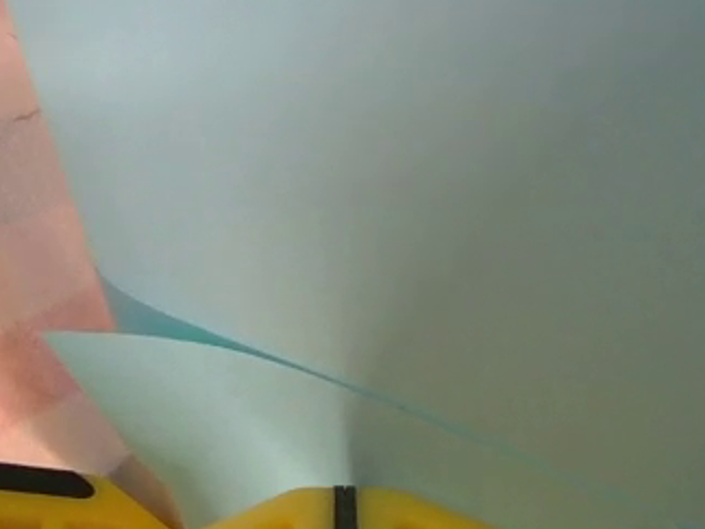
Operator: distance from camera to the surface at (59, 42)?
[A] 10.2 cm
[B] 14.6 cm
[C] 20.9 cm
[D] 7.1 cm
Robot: A
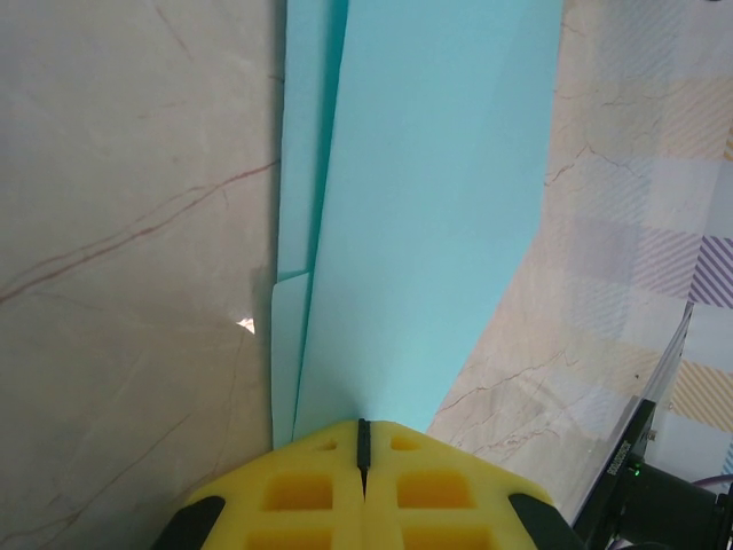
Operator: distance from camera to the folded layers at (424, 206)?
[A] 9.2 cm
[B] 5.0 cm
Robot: A
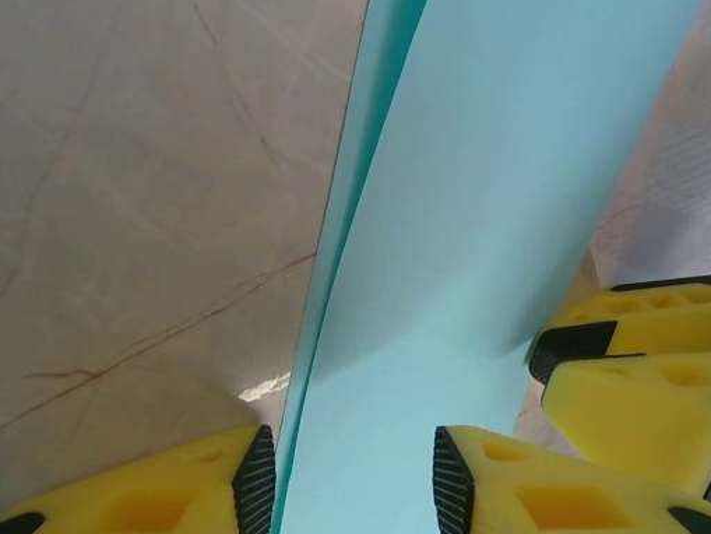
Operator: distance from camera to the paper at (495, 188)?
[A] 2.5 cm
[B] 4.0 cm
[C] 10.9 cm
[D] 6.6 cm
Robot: C
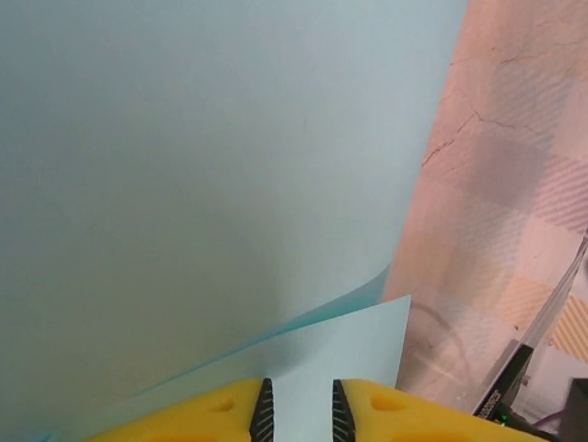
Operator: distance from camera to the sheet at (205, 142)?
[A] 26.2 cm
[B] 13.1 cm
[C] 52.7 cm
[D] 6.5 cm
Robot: D
